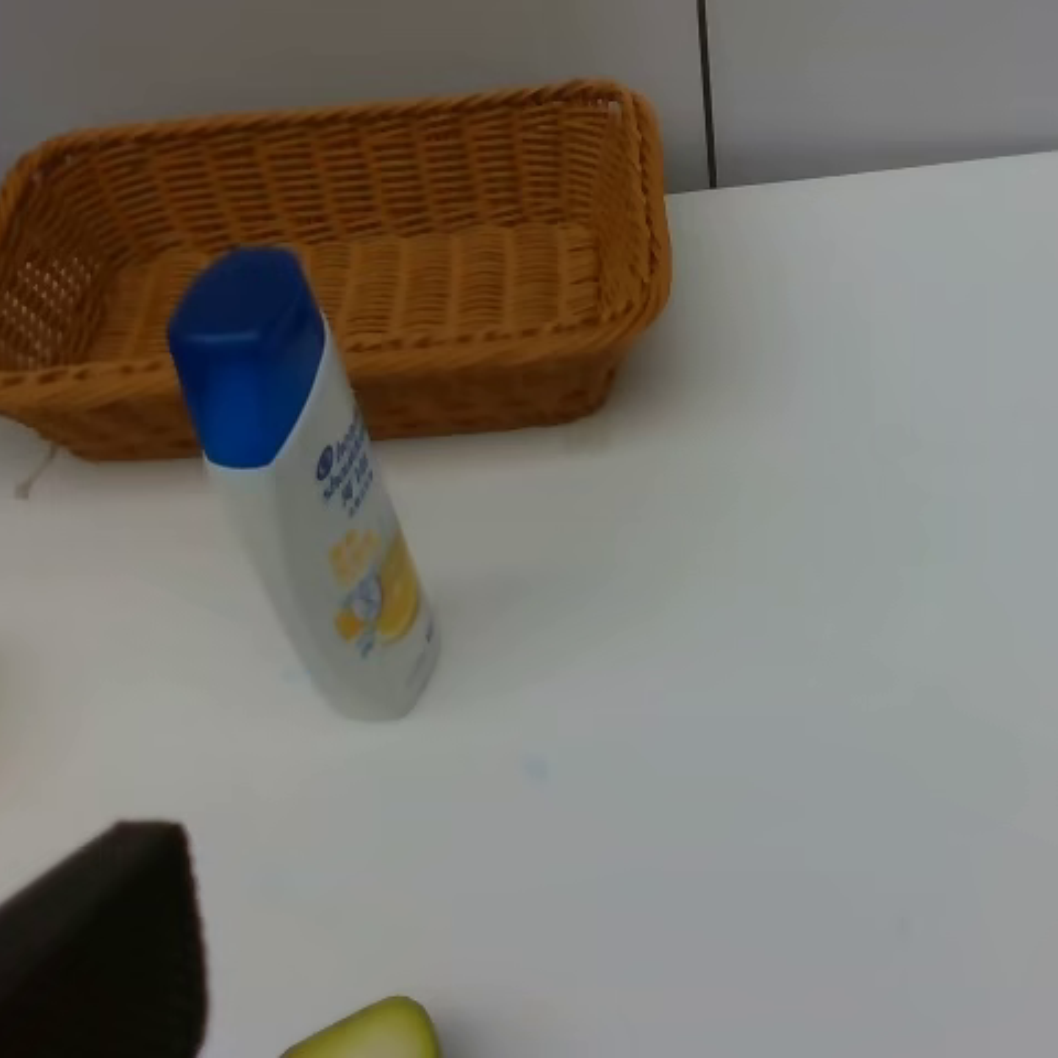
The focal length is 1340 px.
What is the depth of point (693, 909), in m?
0.417
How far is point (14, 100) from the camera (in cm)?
68.2
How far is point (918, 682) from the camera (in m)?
0.470
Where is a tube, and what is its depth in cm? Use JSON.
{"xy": [311, 488], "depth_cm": 38.8}
